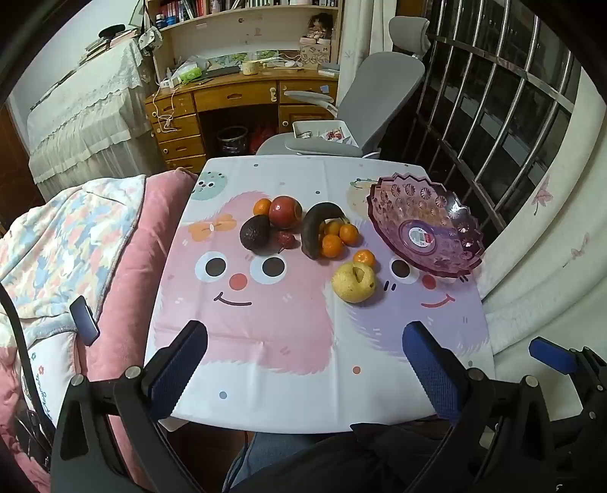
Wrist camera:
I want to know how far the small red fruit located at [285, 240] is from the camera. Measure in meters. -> 0.434 m
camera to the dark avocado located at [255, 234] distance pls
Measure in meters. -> 0.411 m
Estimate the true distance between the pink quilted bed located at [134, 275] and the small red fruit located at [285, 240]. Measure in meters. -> 0.485 m
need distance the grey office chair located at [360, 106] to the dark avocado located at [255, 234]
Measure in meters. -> 0.726 m
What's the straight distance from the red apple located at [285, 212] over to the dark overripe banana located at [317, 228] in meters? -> 0.067 m
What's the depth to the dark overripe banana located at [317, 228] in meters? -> 0.413 m
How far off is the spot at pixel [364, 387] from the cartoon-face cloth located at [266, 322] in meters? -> 0.192 m
